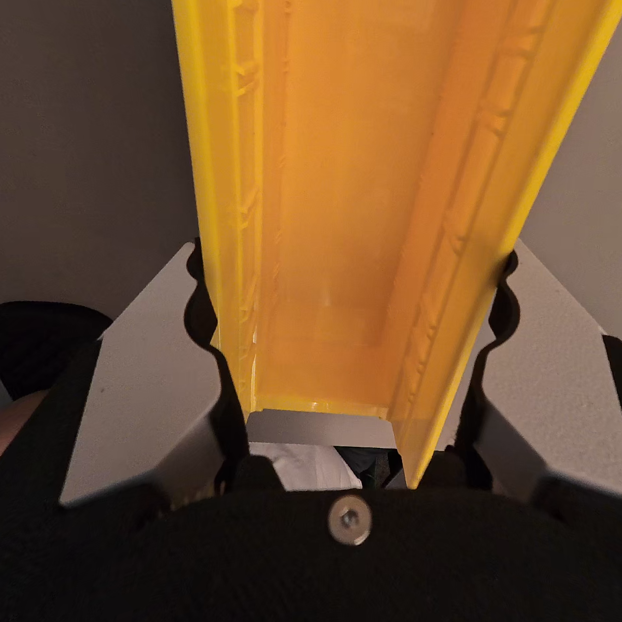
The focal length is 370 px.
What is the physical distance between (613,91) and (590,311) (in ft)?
0.688

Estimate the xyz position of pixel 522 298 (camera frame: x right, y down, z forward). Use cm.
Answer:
(5.5, -0.4, 9.0)

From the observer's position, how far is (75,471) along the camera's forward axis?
0.069m

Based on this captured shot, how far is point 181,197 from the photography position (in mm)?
298

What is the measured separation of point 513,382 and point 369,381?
19.4 cm

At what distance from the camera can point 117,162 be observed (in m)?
0.284

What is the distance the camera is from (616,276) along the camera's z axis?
31.5 cm

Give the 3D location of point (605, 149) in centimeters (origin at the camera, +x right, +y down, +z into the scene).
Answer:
(22.6, -12.3, 24.3)

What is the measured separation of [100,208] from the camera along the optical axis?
0.310m

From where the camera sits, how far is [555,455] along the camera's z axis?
0.061 metres

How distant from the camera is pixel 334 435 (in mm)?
482

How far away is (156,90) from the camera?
24.8cm

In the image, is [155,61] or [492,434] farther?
[155,61]

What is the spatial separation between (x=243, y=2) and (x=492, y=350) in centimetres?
12.6

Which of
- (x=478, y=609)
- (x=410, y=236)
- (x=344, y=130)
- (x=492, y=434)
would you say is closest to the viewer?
(x=478, y=609)

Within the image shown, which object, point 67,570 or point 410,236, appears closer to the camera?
point 67,570

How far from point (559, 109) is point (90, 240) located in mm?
347
